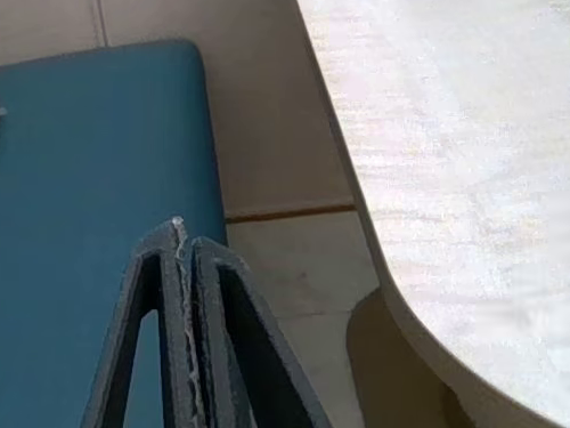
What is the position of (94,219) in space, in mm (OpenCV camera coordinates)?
(-246, 5, 935)

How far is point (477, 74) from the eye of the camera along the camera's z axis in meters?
0.57

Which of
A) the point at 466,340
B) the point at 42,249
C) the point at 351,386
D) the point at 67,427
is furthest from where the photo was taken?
the point at 351,386

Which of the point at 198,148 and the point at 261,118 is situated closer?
the point at 198,148

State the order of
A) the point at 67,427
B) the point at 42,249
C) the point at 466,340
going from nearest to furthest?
the point at 466,340
the point at 67,427
the point at 42,249

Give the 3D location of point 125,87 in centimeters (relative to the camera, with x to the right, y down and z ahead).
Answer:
(-26.2, -21.0, 121.5)

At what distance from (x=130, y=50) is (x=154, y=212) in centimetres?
49.1

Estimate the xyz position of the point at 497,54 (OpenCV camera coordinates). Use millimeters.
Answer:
(148, -114, 599)

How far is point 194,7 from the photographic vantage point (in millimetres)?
1374

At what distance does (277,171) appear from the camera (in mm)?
1614

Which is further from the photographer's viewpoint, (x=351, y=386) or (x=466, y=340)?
(x=351, y=386)

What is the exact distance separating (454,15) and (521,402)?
0.40 metres

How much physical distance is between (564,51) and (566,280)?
24.7cm

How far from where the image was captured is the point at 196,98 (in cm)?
120.1

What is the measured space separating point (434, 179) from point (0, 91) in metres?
0.97

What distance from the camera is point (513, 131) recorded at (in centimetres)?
51.4

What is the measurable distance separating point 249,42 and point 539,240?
1.08 m

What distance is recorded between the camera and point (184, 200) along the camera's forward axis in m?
0.96

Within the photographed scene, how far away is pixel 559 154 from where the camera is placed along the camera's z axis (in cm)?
49.4

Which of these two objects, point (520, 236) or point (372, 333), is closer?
point (520, 236)

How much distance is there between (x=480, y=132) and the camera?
51.5 centimetres

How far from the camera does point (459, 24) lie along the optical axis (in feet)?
2.11

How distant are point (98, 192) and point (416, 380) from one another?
0.62 m
